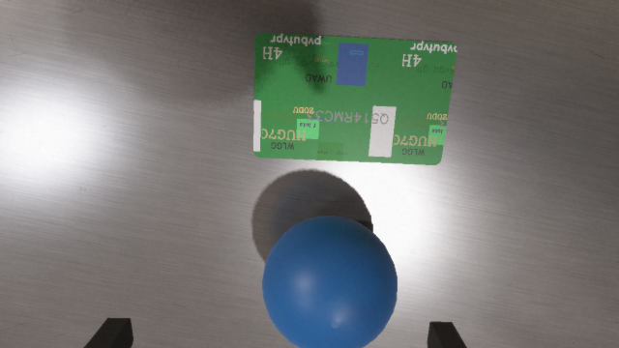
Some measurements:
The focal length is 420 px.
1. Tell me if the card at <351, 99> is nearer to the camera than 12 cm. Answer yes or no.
no
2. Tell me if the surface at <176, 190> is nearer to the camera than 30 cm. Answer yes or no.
yes
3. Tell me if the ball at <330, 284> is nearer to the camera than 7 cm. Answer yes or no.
no
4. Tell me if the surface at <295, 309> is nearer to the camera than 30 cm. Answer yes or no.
yes
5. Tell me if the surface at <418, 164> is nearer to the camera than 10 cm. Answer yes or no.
no
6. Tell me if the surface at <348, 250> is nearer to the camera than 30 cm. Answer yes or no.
yes
